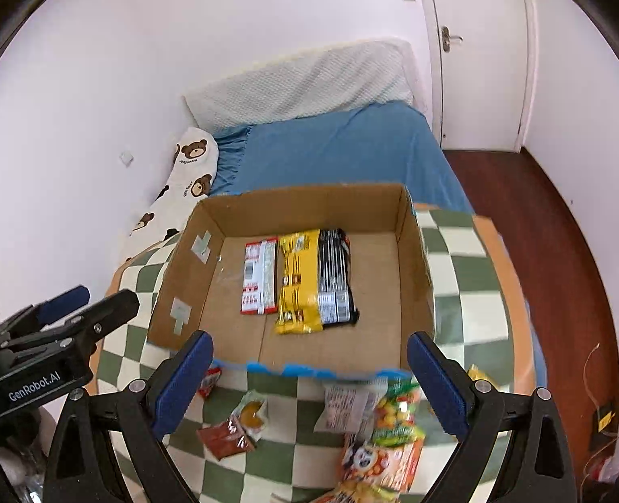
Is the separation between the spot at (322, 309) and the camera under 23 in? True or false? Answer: true
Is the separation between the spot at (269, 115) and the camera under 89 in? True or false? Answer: true
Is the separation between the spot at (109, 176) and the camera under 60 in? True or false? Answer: true
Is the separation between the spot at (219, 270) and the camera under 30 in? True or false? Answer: true
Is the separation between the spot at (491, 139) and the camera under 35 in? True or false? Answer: false
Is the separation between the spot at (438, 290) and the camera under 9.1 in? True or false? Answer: false
